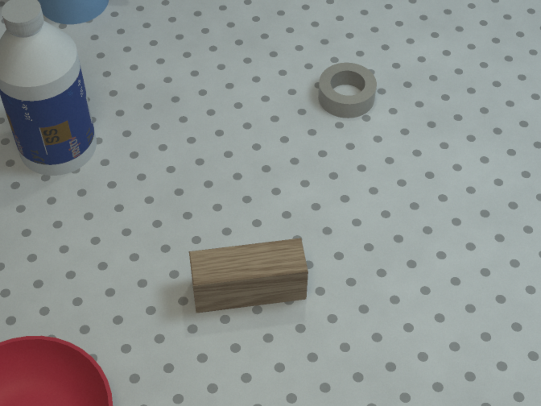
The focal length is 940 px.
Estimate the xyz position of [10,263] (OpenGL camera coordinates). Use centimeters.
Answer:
(-21.4, -5.0, -77.1)

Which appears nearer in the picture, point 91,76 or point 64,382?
point 64,382

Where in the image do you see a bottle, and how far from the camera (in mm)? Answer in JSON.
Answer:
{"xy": [43, 91], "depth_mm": 744}

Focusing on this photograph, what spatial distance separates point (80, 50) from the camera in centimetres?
92.1

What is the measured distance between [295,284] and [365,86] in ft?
0.75

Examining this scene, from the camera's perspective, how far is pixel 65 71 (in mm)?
746

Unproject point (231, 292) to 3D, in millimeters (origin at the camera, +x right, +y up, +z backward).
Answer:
(-30, -69, -726)

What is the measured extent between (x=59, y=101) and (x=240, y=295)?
0.707 ft

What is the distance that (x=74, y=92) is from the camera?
76.8cm

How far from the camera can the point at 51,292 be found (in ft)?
2.47

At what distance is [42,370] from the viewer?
70.2 centimetres

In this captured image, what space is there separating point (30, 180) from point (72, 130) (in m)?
0.07

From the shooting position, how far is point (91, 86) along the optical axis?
0.89m

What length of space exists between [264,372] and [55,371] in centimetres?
15.6

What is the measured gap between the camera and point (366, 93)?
2.825 feet

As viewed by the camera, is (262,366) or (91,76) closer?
(262,366)

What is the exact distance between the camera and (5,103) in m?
0.77

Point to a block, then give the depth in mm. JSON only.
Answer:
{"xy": [249, 275], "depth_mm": 715}
